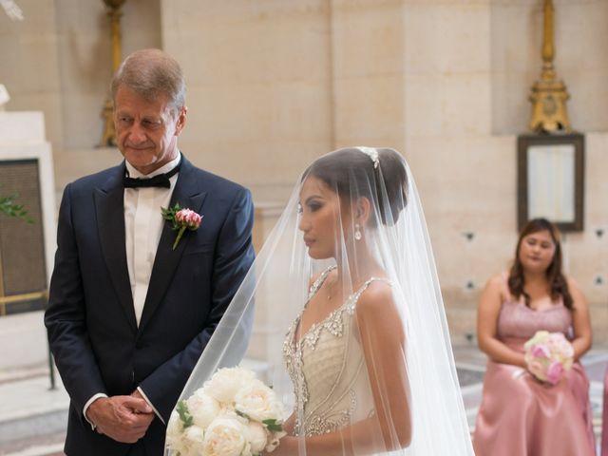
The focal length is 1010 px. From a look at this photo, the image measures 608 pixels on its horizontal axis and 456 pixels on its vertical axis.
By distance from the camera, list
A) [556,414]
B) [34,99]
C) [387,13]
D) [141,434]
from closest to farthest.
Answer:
[141,434]
[556,414]
[387,13]
[34,99]

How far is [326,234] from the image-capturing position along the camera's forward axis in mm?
2604

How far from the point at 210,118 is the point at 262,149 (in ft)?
2.08

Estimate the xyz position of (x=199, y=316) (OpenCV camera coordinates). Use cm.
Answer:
(-31, 27, 303)

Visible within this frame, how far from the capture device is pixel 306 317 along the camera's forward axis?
2.75m

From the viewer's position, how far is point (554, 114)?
9.27 m

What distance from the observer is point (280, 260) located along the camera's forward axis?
2904 millimetres

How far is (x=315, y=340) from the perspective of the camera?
263 centimetres

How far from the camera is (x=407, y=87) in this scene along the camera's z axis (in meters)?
9.01

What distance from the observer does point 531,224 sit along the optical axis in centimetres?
584

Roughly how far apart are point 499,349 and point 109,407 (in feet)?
10.8

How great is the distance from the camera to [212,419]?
2.55 metres

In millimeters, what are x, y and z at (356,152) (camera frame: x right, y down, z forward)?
(142, -203, 2713)

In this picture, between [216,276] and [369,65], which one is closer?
[216,276]

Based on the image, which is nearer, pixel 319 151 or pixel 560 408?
pixel 560 408

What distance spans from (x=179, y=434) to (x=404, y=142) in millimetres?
6698

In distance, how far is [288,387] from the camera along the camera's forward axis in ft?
9.17

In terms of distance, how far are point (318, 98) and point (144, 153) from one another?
22.6 feet

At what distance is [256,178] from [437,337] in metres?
7.18

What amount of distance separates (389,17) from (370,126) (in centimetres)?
99

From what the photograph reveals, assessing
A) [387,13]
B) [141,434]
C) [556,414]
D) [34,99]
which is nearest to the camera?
[141,434]

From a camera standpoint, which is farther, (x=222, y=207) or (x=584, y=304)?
(x=584, y=304)

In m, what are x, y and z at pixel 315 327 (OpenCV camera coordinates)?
(0.03, 0.26, 2.65)
